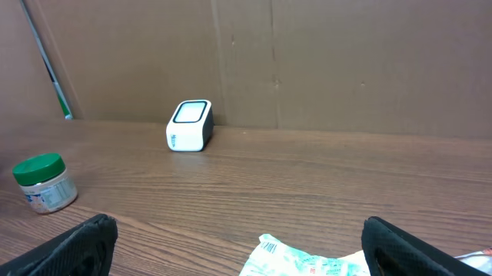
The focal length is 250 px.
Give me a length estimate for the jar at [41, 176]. 9.9cm
